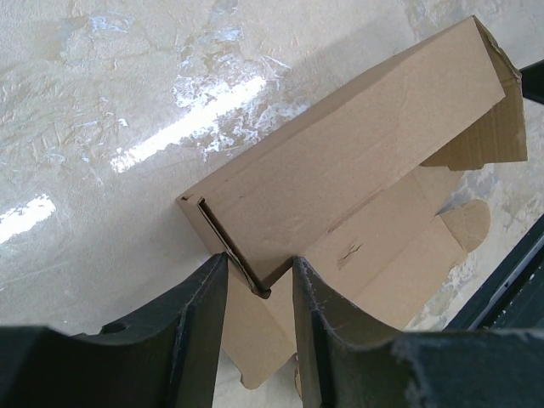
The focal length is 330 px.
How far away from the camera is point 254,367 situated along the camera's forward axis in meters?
0.224

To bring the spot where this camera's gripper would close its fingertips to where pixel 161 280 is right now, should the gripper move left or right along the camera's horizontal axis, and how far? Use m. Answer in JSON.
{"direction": "left", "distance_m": 0.065}

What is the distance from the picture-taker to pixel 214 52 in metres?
0.217

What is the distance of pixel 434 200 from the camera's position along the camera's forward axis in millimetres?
291

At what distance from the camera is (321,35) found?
0.818 ft

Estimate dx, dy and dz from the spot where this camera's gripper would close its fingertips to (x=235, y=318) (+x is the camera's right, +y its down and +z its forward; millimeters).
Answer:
(-19, 50, 71)

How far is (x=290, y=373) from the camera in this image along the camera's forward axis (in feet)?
0.804

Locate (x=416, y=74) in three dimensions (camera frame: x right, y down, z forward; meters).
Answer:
(0.070, -0.066, 0.165)

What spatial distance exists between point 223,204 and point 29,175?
0.413 ft

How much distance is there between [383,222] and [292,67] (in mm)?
141

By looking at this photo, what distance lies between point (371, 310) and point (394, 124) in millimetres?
168

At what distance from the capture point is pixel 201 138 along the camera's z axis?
0.215 meters

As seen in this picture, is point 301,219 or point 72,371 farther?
point 301,219

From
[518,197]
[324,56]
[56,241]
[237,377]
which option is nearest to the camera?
[56,241]

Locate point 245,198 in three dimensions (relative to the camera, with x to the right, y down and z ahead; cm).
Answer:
(-1.3, -0.3, 13.2)

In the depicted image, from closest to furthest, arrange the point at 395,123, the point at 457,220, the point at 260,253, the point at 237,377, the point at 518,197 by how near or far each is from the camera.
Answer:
the point at 260,253
the point at 395,123
the point at 237,377
the point at 457,220
the point at 518,197

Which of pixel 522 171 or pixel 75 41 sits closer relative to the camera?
pixel 75 41

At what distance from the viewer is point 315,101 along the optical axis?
9.79 inches

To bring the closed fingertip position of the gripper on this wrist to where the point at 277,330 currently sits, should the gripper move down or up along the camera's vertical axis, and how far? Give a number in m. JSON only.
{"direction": "down", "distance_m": 0.062}

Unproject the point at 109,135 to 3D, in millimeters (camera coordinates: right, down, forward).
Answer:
(-99, -42, 194)

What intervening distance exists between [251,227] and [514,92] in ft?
0.579

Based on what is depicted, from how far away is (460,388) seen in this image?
1.17 inches

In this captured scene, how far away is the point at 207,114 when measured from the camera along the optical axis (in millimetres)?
217

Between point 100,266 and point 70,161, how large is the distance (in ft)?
0.205

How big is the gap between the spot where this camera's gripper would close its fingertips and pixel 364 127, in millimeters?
78

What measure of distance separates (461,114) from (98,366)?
0.632 ft
